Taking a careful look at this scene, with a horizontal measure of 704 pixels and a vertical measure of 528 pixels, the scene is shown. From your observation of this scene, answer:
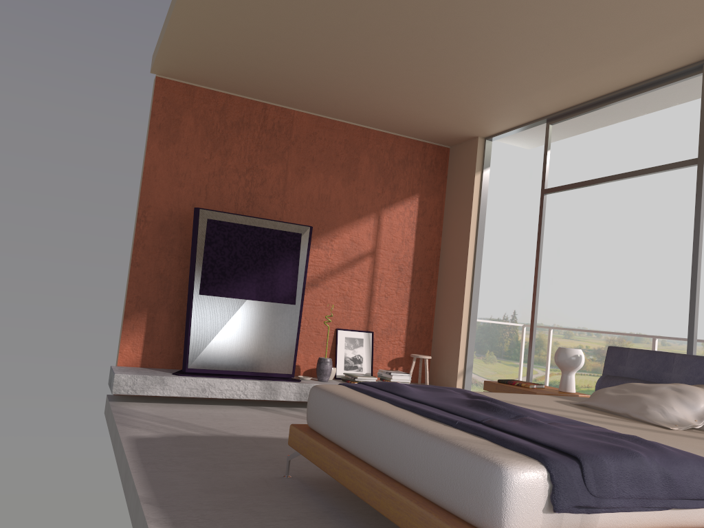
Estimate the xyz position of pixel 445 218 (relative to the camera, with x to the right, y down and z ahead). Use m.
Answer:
(1.13, -0.55, 7.39)

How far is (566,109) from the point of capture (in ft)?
19.2

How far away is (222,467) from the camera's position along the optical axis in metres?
3.67

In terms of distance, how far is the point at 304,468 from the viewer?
3.83m

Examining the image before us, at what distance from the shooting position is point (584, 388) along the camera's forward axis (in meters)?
22.1

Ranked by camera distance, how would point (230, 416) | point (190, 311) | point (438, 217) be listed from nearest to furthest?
point (230, 416)
point (190, 311)
point (438, 217)

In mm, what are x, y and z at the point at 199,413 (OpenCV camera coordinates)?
(-1326, 1302, 5309)

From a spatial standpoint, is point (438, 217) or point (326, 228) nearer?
point (326, 228)

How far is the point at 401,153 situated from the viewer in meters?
7.20

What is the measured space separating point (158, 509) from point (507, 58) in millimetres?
4081

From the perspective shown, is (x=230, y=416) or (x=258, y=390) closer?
(x=230, y=416)

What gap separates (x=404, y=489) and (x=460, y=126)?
16.2ft

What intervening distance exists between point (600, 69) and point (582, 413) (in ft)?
9.55

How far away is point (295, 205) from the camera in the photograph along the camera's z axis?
6.63 metres

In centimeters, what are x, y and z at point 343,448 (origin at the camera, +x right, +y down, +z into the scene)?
(-4, 93, 308)

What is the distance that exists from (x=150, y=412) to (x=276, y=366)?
1303 mm

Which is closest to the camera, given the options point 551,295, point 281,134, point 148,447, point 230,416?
point 148,447

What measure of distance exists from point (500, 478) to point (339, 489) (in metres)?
1.68

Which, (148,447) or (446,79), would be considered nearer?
(148,447)

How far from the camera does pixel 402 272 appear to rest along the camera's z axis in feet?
23.5

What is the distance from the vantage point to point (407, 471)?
8.07 ft

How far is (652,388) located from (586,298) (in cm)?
2007

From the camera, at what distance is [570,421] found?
2929 millimetres
